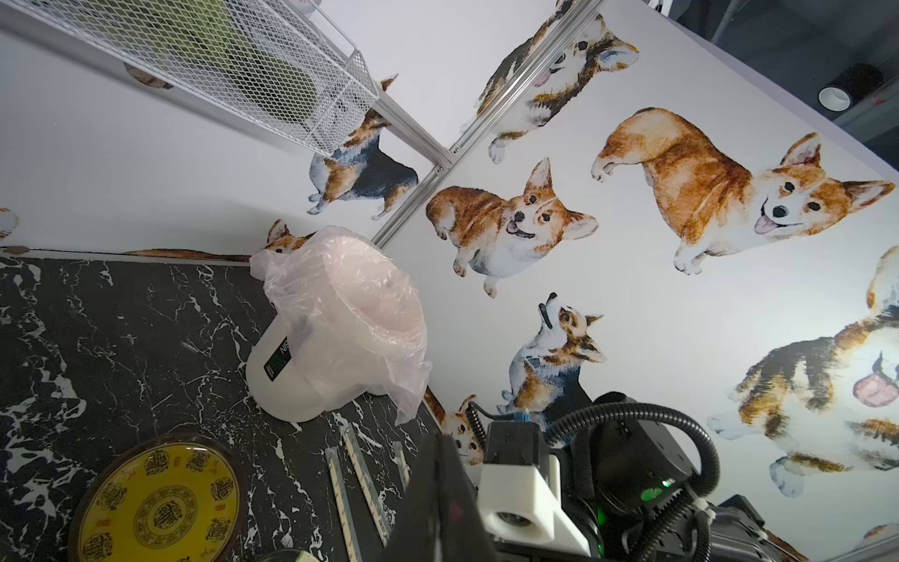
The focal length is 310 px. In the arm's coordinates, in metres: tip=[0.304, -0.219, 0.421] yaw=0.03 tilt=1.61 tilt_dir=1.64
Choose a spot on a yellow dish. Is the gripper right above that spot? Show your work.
Yellow dish: at (160, 506)
Spot straight below the gripper: below the picture
Error right in the picture ≈ -0.031 m
Error up in the picture ≈ 0.147 m
Picture right, in the arm's axes = (cos(yaw), sin(yaw)) = (cos(0.03), sin(0.03)) = (1.000, 0.030)
Picture up, in the arm's axes = (-sin(yaw), cos(yaw)) = (-0.030, 1.000)
Move = error right * picture right + error up * picture up = -0.031 * (1.000, 0.030) + 0.147 * (-0.030, 1.000) = (-0.035, 0.146) m
New position = tip + move = (0.304, -0.219) + (-0.035, 0.146) = (0.269, -0.073) m
Distance to move = sqrt((-0.035)^2 + 0.146^2) = 0.150 m
Lined up (within 0.02 m)? 0.150 >= 0.02, so no
